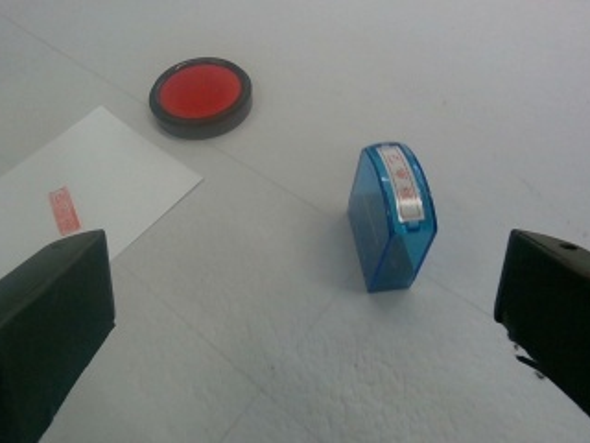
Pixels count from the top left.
Operator: Where along the depth axis is the surface at (129, 366), counting from the camera?
Robot: Looks like 7.1 in.
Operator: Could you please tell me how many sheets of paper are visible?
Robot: One sheet.
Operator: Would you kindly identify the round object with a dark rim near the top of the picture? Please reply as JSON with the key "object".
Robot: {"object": "red ink pad"}
Operator: Tell me the distance from the camera to the white paper sheet @ (43, 213).
Robot: 8.9 in or so.
Operator: How far away from the viewer does the blue self-inking stamp @ (391, 216) sit?
Robot: Its depth is about 6.2 in.
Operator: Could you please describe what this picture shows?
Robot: Between two dark gripper fingers, a pale surface holds a translucent blue stamp, a round red ink pad in a dark case, and a white sheet of paper with a red stamped mark.
Operator: is the camera less than 20 in away from the surface at (43, 67)
Robot: yes
